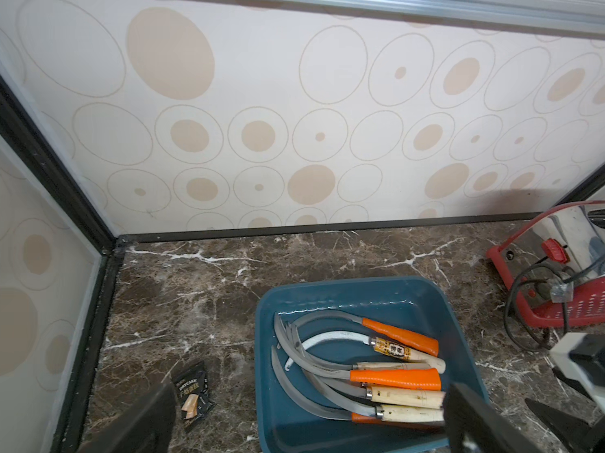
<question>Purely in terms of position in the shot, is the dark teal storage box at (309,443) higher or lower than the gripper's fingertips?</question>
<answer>Lower.</answer>
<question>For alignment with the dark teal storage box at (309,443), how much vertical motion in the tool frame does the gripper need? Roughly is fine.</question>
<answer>35 cm down.</answer>
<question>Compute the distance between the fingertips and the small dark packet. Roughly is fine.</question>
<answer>41 cm.</answer>
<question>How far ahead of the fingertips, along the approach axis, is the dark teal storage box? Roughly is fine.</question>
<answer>17 cm.</answer>
